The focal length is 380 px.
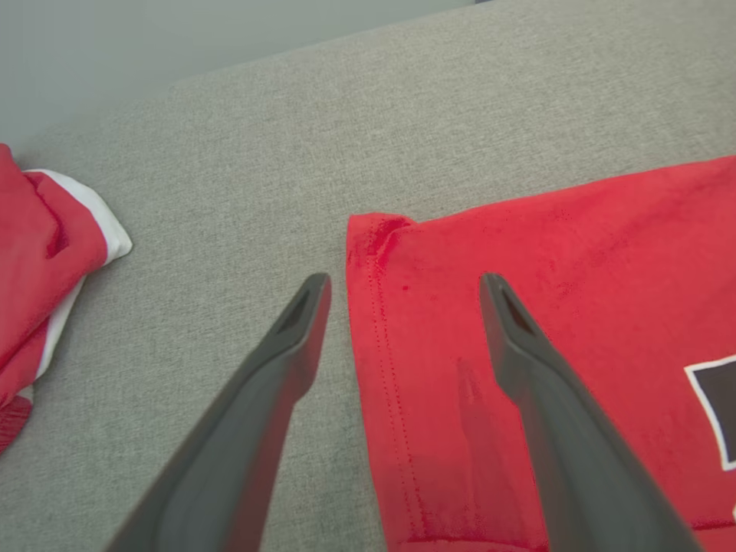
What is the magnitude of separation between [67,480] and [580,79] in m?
0.37

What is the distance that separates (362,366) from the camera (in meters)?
0.18

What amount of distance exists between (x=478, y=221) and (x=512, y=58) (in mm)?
150

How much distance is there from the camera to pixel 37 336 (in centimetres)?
20.2

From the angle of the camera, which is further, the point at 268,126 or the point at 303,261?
the point at 268,126

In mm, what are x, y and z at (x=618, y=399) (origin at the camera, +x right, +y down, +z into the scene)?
(107, 53, 154)

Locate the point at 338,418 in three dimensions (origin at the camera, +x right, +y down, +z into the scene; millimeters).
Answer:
(-13, 65, 174)

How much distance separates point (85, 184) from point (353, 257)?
0.719ft

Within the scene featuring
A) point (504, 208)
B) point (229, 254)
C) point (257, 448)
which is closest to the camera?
point (257, 448)

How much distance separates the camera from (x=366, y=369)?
0.17 m

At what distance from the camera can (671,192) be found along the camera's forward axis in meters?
0.18

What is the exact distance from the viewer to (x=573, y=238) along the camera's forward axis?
0.18 meters

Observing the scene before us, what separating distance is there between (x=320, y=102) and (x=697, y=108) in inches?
9.54

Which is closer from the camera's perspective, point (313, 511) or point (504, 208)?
point (313, 511)

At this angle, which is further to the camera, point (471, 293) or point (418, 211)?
point (418, 211)

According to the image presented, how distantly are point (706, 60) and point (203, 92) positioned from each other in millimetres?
367

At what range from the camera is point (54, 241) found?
0.23 meters

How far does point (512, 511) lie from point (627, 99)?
0.24m

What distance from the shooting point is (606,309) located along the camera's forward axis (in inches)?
6.55

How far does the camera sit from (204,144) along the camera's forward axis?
0.871 ft

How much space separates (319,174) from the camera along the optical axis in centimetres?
23.4

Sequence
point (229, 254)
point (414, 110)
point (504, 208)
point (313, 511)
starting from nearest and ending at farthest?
point (313, 511) < point (504, 208) < point (229, 254) < point (414, 110)

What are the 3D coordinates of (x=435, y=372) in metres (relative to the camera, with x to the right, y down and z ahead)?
(0.031, 0.044, 0.171)
